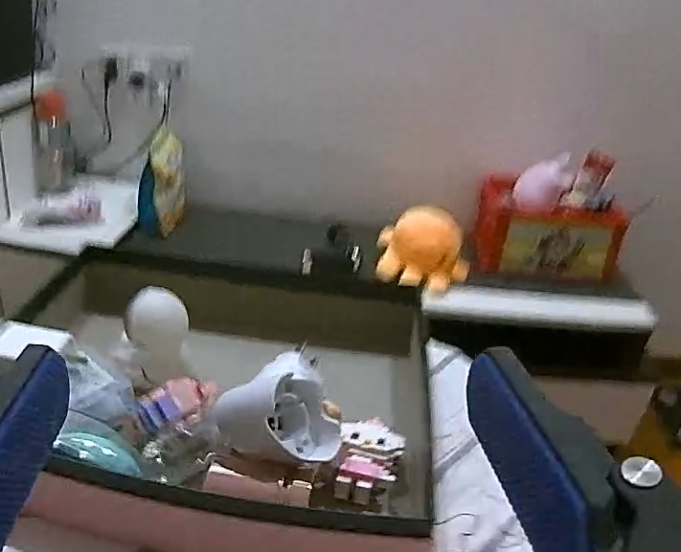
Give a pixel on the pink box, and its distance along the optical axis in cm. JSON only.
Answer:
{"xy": [238, 535], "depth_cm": 26.9}

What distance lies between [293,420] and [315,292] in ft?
0.587

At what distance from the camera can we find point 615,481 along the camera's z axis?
0.082 m

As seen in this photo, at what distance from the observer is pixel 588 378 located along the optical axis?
3.842ft

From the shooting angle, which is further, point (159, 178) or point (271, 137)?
point (271, 137)

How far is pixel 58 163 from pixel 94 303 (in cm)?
103.0

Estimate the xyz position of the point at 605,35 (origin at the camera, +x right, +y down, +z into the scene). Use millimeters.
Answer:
(653, -545, 1230)

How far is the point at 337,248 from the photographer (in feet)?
4.238

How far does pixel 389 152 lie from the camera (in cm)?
139.7

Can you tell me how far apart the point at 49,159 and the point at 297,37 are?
0.678 m

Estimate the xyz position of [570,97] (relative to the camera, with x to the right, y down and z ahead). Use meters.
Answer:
(0.565, -0.411, 1.305)

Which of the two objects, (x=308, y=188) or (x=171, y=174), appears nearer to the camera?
(x=171, y=174)

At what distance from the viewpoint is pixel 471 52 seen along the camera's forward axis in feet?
4.179

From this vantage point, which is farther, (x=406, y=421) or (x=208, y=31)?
(x=208, y=31)

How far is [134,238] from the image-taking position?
1273mm

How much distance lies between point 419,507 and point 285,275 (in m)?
0.230

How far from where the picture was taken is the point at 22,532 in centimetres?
27.3

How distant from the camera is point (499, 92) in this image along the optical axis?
131.3 cm
